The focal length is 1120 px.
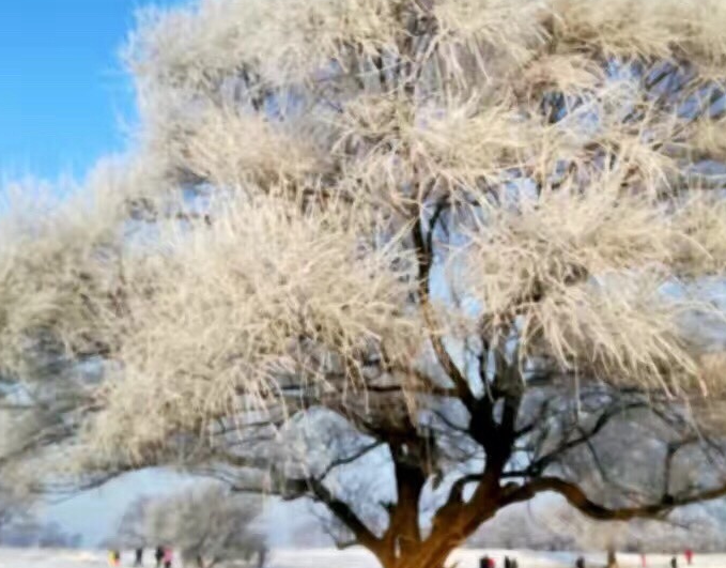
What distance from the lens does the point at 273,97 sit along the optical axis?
1462 centimetres

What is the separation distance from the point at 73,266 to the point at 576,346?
614 centimetres

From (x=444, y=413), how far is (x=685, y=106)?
5290mm

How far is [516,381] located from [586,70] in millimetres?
3798

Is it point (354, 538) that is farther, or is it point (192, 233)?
point (354, 538)

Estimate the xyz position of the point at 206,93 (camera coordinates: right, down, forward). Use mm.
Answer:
(-2072, -2532, 15011)

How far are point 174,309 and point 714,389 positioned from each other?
634 centimetres

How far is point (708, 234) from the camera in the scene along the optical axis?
12328 millimetres

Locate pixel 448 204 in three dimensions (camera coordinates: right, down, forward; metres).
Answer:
(1.00, -0.93, 13.13)

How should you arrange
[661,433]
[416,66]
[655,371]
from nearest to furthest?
[655,371] → [416,66] → [661,433]

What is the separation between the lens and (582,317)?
11.1 meters

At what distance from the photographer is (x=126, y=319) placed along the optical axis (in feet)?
43.3

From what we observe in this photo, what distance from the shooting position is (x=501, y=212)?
11957 mm

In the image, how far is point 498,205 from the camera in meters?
12.3

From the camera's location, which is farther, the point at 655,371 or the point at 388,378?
the point at 388,378

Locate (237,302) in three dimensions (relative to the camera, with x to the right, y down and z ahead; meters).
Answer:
(-1.27, 0.18, 11.47)

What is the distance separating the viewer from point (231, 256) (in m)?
11.8

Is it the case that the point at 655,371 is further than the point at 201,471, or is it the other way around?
the point at 201,471

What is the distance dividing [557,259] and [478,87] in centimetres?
264

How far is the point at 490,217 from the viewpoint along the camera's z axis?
12.1 meters

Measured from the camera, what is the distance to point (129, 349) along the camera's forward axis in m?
12.6

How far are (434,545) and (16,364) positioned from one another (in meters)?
5.77

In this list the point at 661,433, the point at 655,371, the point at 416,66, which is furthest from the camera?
the point at 661,433
